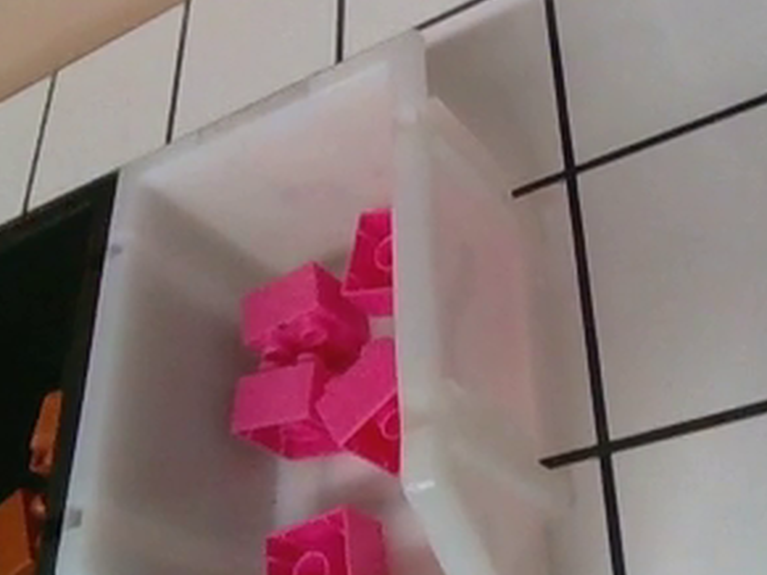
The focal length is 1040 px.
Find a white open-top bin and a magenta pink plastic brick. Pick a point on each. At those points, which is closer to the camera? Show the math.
White open-top bin: at (256, 196), depth ≈ 35.0 cm
Magenta pink plastic brick: at (328, 565), depth ≈ 30.2 cm
Compare the depths: 30.2 < 35.0
Closer to the camera: magenta pink plastic brick
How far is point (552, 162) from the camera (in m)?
0.36
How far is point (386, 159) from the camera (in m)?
0.34
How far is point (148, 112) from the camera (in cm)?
51.1
